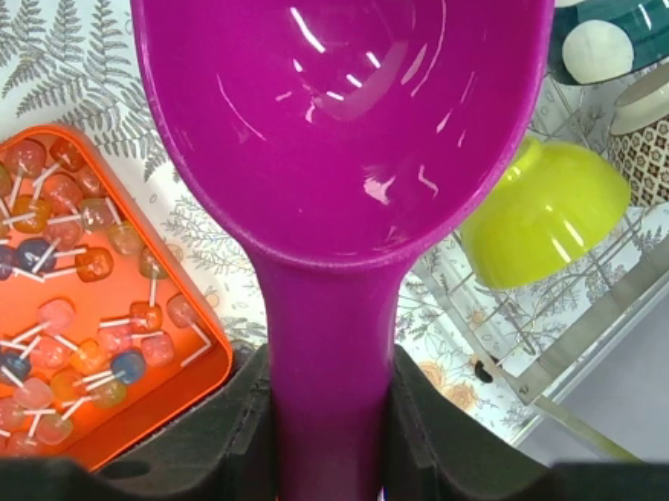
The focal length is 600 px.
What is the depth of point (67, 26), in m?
0.35
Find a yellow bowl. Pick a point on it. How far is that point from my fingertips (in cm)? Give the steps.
Where the fingertips would meet: pixel (334, 357), depth ≈ 14.9 cm
Yellow bowl: pixel (561, 197), depth ≈ 34.3 cm
Forward = object depth − fingertip depth = 34.3 − 14.9 = 19.4 cm
Right of the fingertips ≈ 12.8 cm
Down from the fingertips ≈ -6.6 cm
Total distance = √(forward² + right² + down²) = √(19.4² + 12.8² + (-6.6)²) = 24.2 cm
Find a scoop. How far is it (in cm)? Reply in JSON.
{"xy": [341, 58], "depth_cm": 9.7}
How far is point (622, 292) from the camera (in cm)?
46.5
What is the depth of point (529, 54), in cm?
8.6
